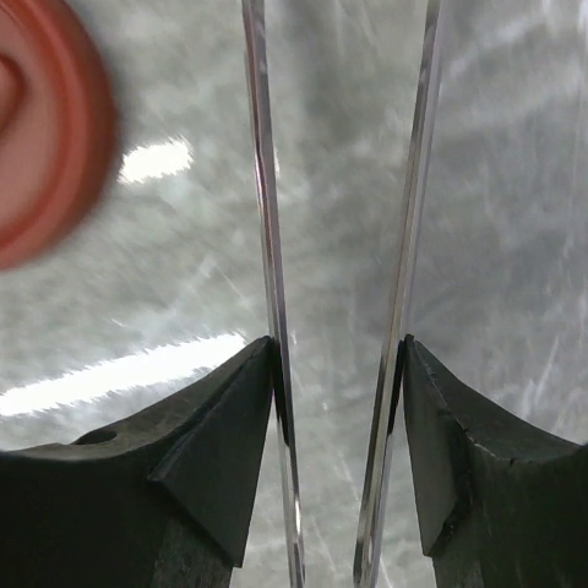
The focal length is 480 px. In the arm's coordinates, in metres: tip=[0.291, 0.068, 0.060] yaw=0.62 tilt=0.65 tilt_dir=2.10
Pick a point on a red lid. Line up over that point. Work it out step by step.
Red lid: pixel (32, 159)
Where the gripper would land: (333, 308)
Error right in the image ≈ -0.102 m
Error up in the image ≈ 0.059 m
Image right, in the arm's axes = (cos(yaw), sin(yaw)) = (cos(0.62), sin(0.62)) = (0.814, 0.581)
Image up, in the arm's axes = (-sin(yaw), cos(yaw)) = (-0.581, 0.814)
Move = error right × image right + error up × image up = -0.102 × (0.814, 0.581) + 0.059 × (-0.581, 0.814) = (-0.117, -0.011) m
New position = tip + move = (0.291, 0.068) + (-0.117, -0.011) = (0.174, 0.057) m
Length of the move = √((-0.117)² + (-0.011)²) = 0.118 m
Lined up before the move (within 0.02 m)? 0.118 ≥ 0.02, so no
